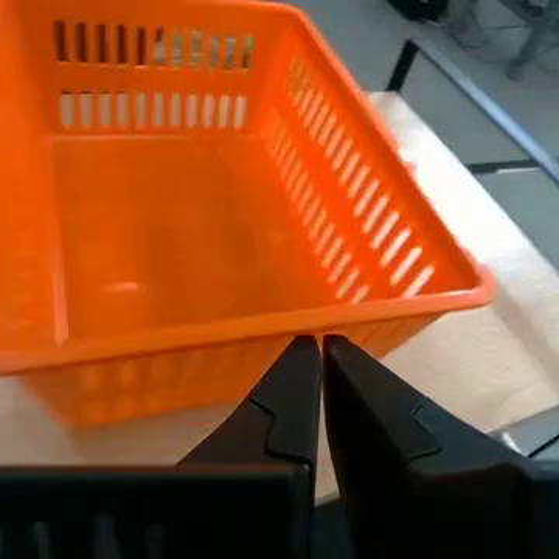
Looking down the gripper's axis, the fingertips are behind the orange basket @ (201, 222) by 4.1 in.
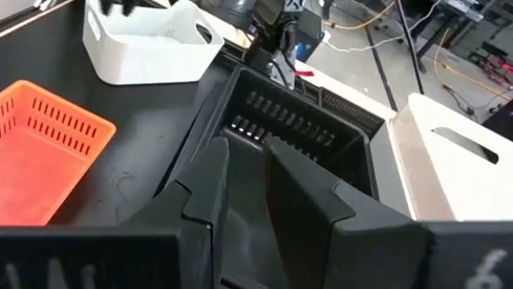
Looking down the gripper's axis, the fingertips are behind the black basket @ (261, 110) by 5.9 in.
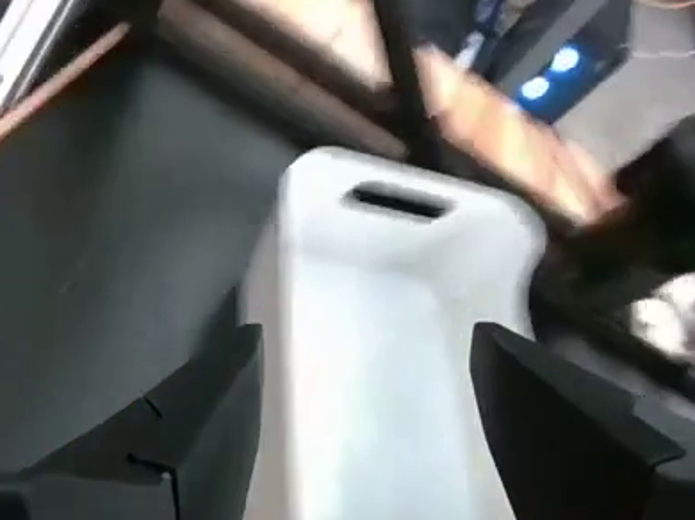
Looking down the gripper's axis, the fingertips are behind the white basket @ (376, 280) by 9.1 in.
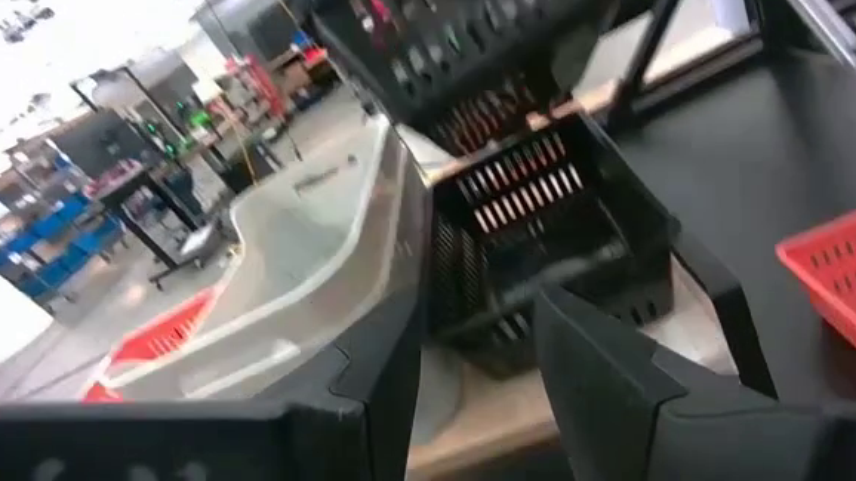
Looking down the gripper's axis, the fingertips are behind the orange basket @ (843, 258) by 7.5 in.
